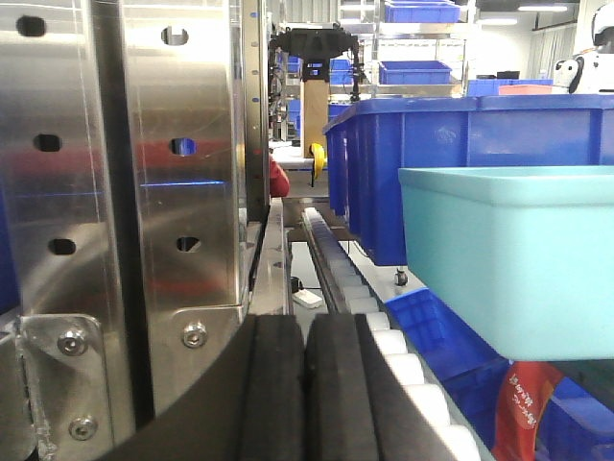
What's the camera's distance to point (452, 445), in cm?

25.9 cm

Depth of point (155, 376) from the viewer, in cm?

24.6 cm

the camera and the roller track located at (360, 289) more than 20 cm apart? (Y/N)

Y

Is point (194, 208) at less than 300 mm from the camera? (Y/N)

Y

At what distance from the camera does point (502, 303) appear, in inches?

11.3 in

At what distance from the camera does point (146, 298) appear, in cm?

23.7 cm

